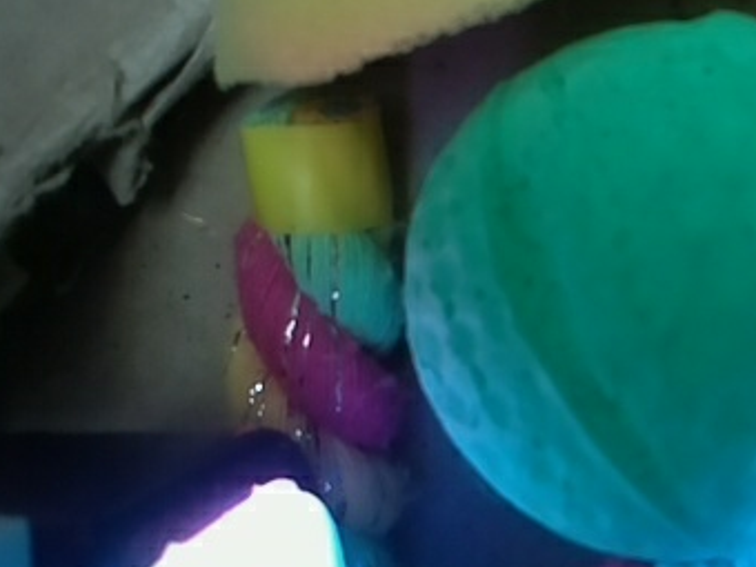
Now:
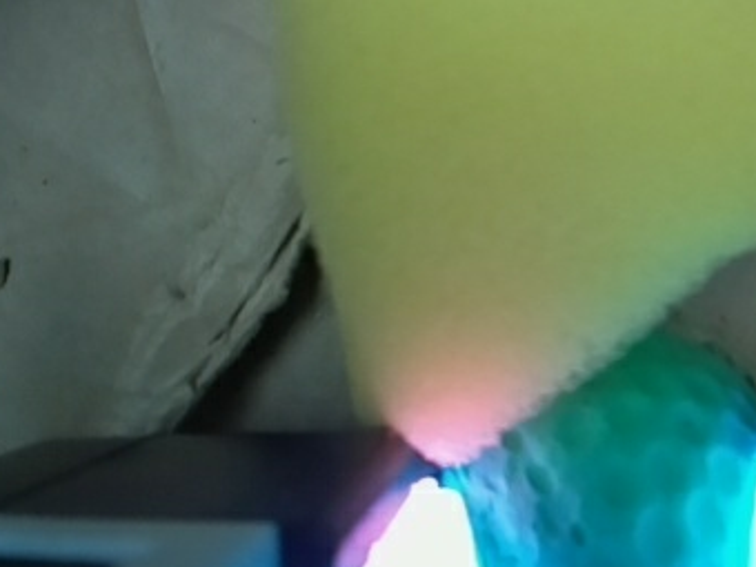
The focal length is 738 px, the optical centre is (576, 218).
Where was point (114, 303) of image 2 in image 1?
out of view
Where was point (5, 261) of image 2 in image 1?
out of view
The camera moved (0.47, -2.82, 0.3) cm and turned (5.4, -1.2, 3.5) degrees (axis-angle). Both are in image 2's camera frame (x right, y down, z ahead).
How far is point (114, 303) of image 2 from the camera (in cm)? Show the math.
Same point in image 1: out of view, so can't triangulate
Estimated depth ≈ 6.7 cm
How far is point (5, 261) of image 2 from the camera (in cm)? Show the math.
Same point in image 1: out of view, so can't triangulate
Estimated depth ≈ 6.6 cm
